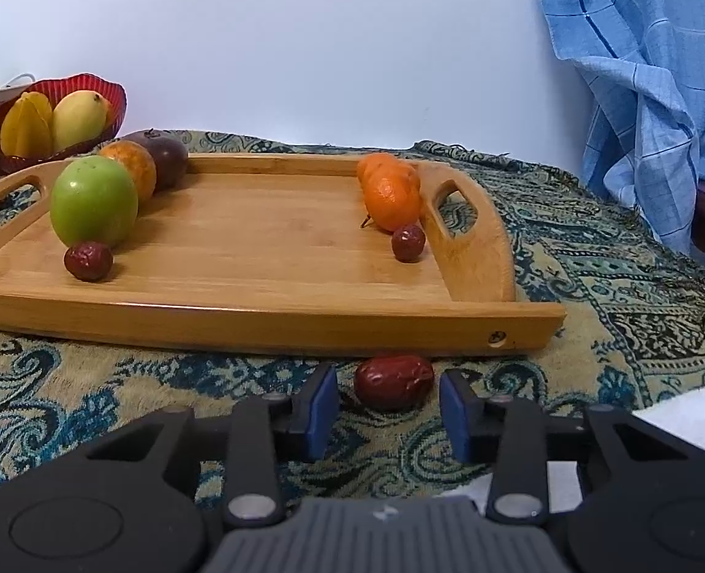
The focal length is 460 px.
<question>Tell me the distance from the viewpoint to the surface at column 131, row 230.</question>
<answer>28 cm</answer>
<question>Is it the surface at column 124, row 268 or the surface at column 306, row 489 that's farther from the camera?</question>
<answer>The surface at column 124, row 268</answer>
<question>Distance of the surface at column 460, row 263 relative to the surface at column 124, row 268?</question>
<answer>19 cm</answer>
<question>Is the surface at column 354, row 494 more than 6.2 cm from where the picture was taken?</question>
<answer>Yep</answer>
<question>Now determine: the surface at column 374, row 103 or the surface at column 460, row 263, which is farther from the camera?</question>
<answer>The surface at column 374, row 103</answer>
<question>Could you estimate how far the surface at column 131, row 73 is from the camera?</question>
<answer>68 cm</answer>
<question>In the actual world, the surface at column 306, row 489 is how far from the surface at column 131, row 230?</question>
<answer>22 cm</answer>
